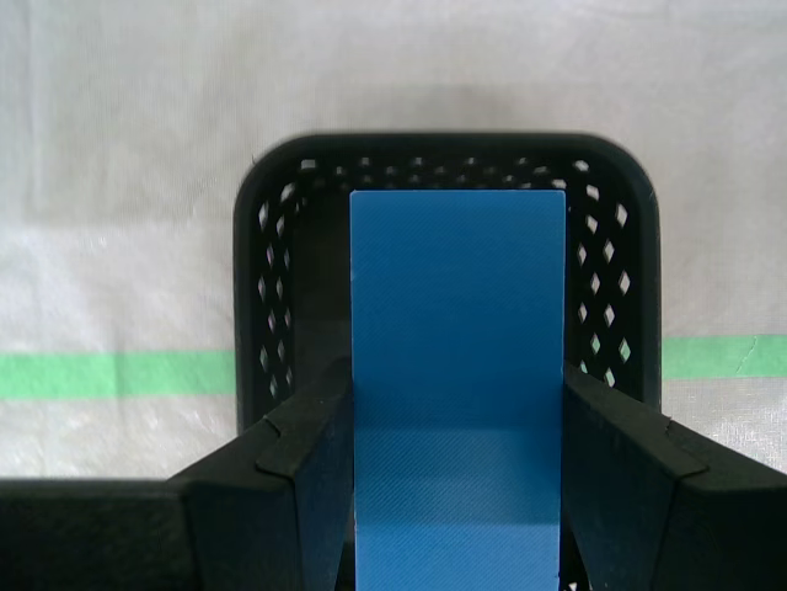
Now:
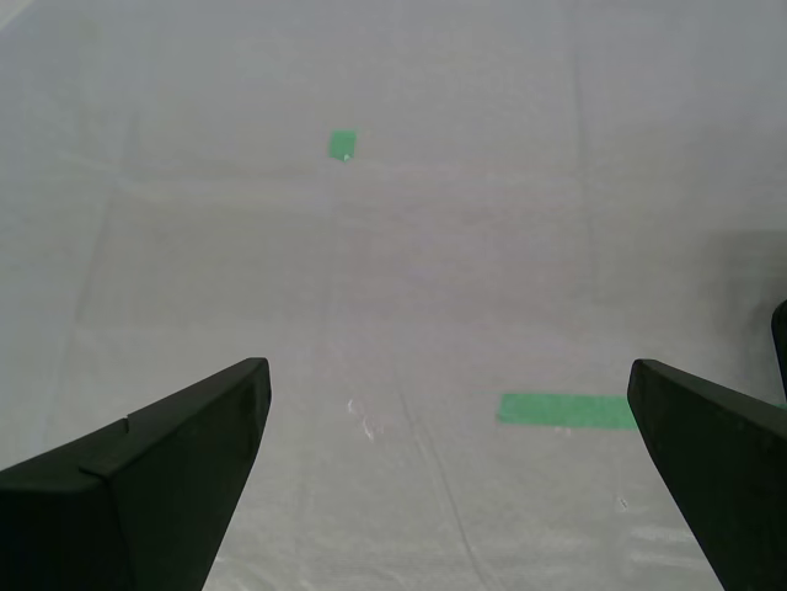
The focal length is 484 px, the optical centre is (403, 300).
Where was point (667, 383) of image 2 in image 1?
on the gripper
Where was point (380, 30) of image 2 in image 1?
out of view
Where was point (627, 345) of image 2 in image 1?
[81, 281]
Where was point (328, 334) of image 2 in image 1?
out of view
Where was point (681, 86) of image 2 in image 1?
out of view
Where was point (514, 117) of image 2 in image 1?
out of view
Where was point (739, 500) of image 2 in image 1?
on the gripper
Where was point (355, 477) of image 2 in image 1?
out of view
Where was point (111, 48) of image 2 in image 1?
out of view
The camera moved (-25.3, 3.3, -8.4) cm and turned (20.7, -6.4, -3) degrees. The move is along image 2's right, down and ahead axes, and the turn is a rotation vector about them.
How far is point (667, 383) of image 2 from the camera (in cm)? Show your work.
In image 1: it moves with the camera, so can't triangulate
Depth: about 9.2 cm
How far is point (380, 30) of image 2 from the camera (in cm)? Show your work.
In image 1: out of view, so can't triangulate
Depth: about 38.6 cm
